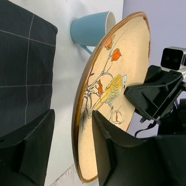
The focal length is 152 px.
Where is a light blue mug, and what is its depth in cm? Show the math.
Pixel: (92, 28)
Edge pixels: (77, 43), (102, 12)
Size in pixels = sqrt((102 - 77)^2 + (43 - 12)^2) = 40 px
Physical size ≈ 10.1 cm
Distance = focal length * physical size / size in pixels = 152 * 10.1 / 40 = 38.4 cm
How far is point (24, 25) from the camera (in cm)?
26.6
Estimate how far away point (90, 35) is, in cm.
36.8
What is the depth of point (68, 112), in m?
0.437
